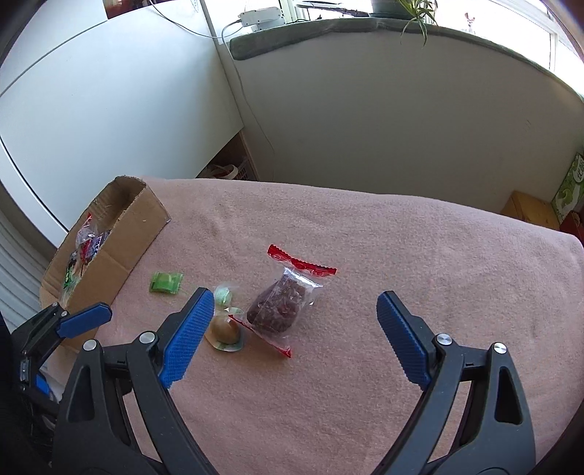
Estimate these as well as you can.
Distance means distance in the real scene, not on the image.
the spot at x=303, y=54–the spot at x=393, y=192 distance - 50cm
the spot at x=185, y=153 depth (from camera) - 53cm
viewer distance to the spot at x=442, y=85 - 37cm
the spot at x=166, y=74 depth - 39cm
deeper of the spot at x=160, y=248 and the spot at x=303, y=54 - The spot at x=303, y=54
straight-line distance the spot at x=442, y=85 to the spot at x=166, y=74 - 68cm
